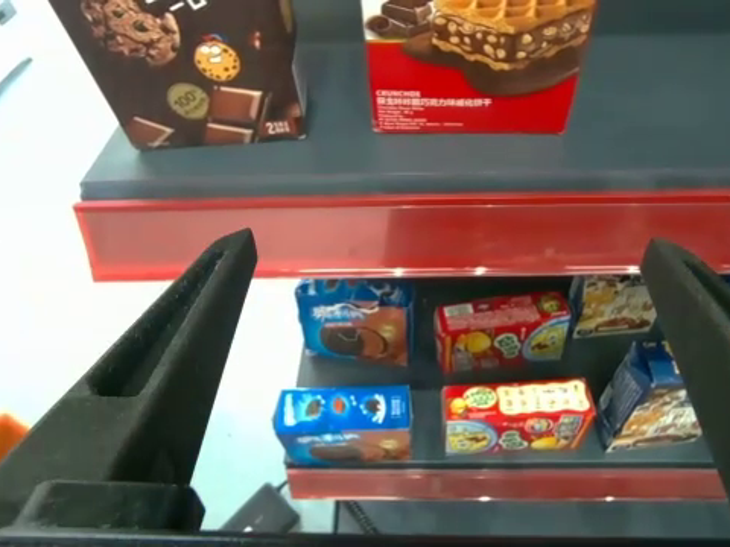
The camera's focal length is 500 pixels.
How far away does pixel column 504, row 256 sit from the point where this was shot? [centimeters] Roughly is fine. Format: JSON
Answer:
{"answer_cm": 24}
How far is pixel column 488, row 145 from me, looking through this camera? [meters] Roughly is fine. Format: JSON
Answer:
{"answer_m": 0.24}
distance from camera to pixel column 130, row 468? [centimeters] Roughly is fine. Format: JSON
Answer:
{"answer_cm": 7}
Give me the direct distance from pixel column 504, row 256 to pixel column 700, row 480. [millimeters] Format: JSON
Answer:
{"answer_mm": 455}
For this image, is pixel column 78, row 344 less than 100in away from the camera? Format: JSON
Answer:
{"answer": true}
